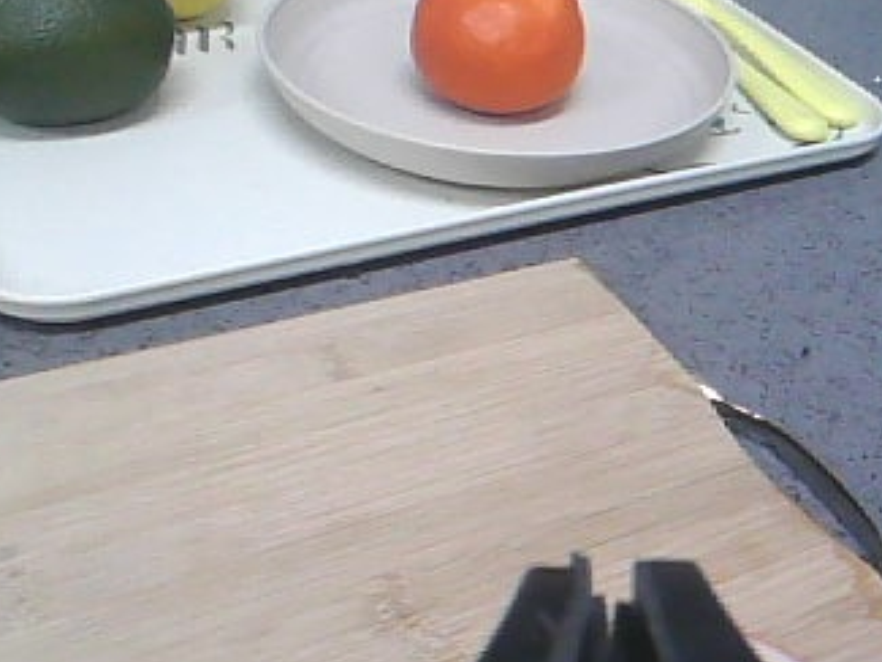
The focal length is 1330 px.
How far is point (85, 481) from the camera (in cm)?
34.6
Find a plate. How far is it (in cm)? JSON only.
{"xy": [652, 88], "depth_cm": 60.2}
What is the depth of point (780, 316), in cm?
47.2
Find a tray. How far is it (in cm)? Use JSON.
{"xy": [202, 196], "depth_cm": 48.6}
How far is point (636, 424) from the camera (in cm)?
38.8
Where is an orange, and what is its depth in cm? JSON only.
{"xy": [495, 33], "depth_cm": 52.0}
